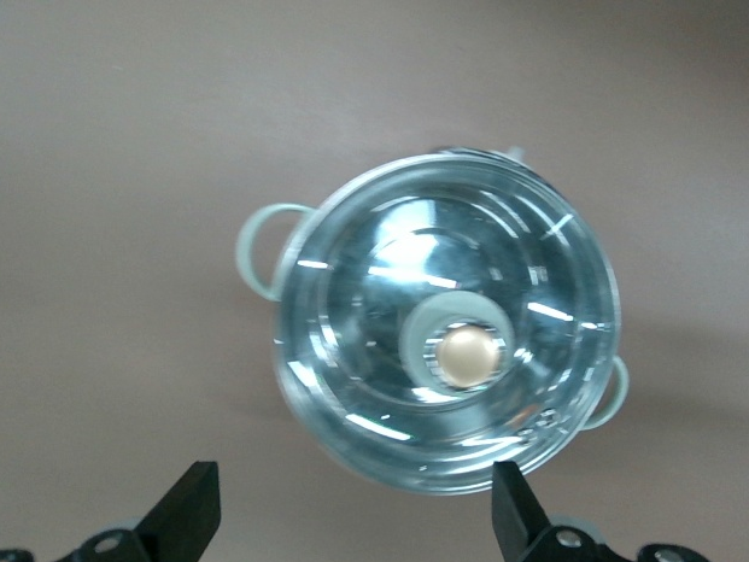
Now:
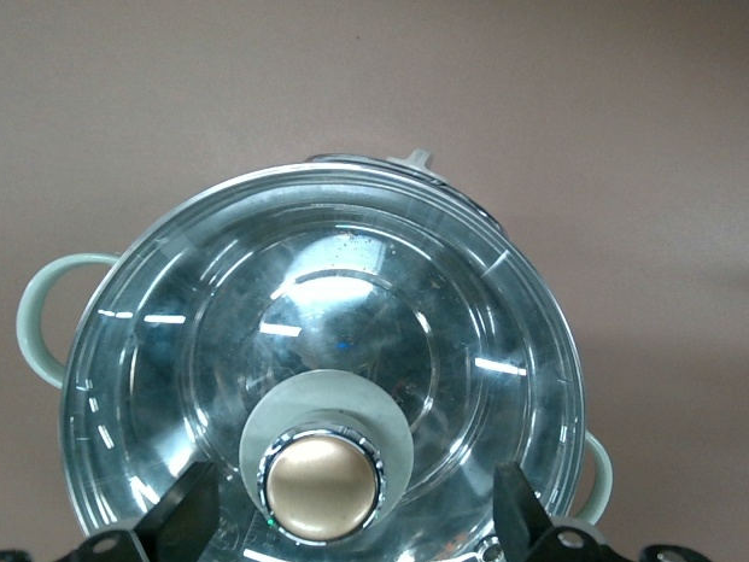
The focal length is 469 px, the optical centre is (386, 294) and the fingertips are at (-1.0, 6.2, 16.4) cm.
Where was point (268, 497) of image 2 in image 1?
[436, 361]
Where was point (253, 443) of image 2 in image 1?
[419, 334]
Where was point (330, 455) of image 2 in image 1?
[477, 337]
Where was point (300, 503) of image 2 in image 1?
[459, 366]
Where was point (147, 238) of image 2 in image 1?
[342, 197]
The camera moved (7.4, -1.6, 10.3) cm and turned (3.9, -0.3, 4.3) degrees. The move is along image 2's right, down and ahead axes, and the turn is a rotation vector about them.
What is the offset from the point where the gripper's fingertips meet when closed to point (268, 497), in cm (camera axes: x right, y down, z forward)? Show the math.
Same point in image 1: (436, 361)
Lens distortion: small
Corrected for the turn = (436, 361) rotated by (-3.9, 0.3, -4.3) degrees = (445, 390)
Disparity in x = 445 − 268 = 177 px
Pixels from centre = 445 − 386 = 59 px
Depth = (focal length × move right − pixels from centre × move ahead) / disparity = (469 × 7.4 − 59 × 10.3) / 177 = (3470.6 − 607.7) / 177 = 2862.9 / 177 = 16.2 cm
Right of the camera = (x − centre x) × depth / focal length = (268 − 386) × 16.2 / 469 = -4.1 cm
Down from the camera = (y − centre y) × depth / focal length = (497 − 294) × 16.2 / 469 = 7.0 cm
Offset = (right, down, depth) − fingertips = (-4.1, 7.0, 16.2) − (-1.0, 6.2, 16.4) = (-3.1, 0.8, -0.2) cm
If I closed now, would that point be between the fingertips? maybe
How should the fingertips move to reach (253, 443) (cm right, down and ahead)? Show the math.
Same point in image 1: (419, 334)
Lens distortion: small
Corrected for the turn = (419, 334) rotated by (-3.9, 0.3, -4.3) degrees = (426, 364)
Disparity in x = 426 − 253 = 173 px
Pixels from centre = 426 − 386 = 40 px
Depth = (focal length × move right − pixels from centre × move ahead) / disparity = (469 × 7.4 − 40 × 10.3) / 173 = (3470.6 − 412) / 173 = 3058.6 / 173 = 17.7 cm
Right of the camera = (x − centre x) × depth / focal length = (253 − 386) × 17.7 / 469 = -5.0 cm
Down from the camera = (y − centre y) × depth / focal length = (443 − 294) × 17.7 / 469 = 5.6 cm
Offset = (right, down, depth) − fingertips = (-5.0, 5.6, 17.7) − (-1.0, 6.2, 16.4) = (-4.0, -0.6, 1.3) cm
If I closed now, would that point be between the fingertips? maybe
